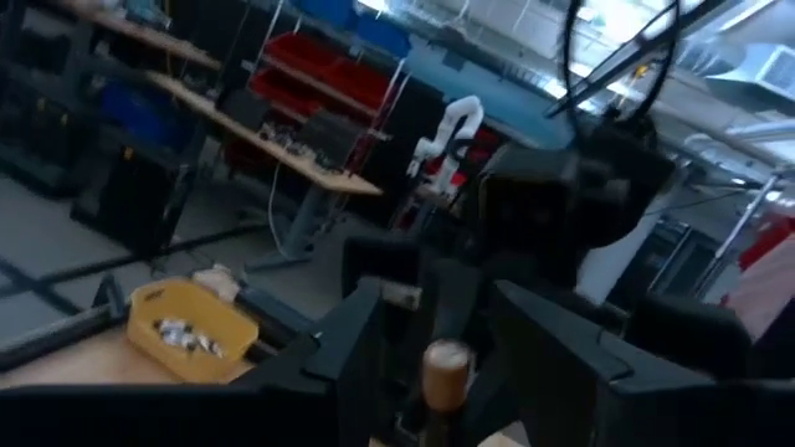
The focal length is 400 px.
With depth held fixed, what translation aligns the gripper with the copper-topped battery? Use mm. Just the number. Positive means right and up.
[+5, -25]
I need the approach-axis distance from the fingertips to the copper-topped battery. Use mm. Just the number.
8
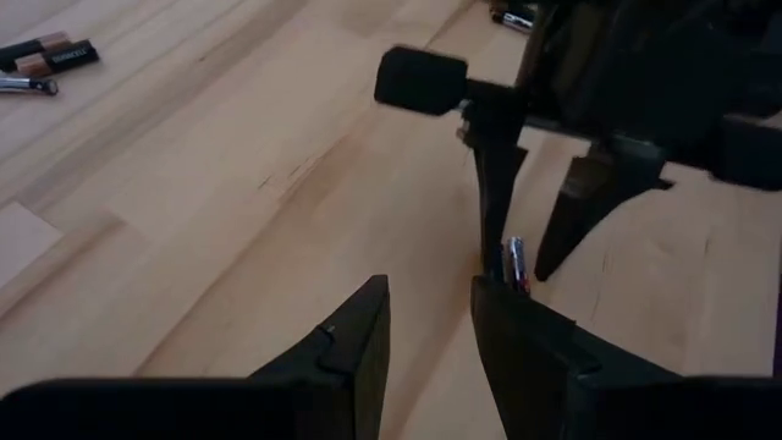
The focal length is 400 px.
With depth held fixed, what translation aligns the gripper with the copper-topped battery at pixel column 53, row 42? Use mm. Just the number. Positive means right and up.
[-263, +83]
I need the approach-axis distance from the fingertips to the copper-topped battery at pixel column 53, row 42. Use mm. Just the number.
221
